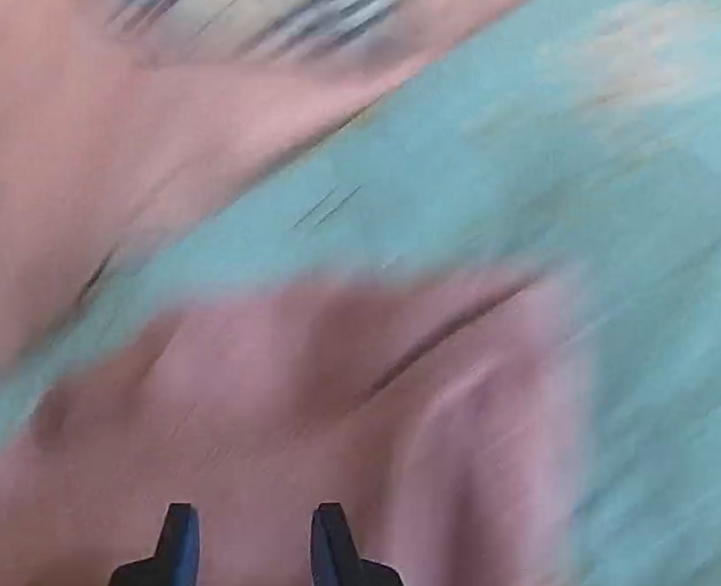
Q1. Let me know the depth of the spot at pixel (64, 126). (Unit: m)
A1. 0.287

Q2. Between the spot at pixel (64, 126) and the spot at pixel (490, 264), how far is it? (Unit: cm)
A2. 25.6

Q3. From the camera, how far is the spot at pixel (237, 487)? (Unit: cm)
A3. 21.9

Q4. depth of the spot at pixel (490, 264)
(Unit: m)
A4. 0.208

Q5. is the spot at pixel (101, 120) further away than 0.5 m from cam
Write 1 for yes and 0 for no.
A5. 0

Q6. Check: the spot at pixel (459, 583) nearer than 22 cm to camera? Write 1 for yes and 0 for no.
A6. 1

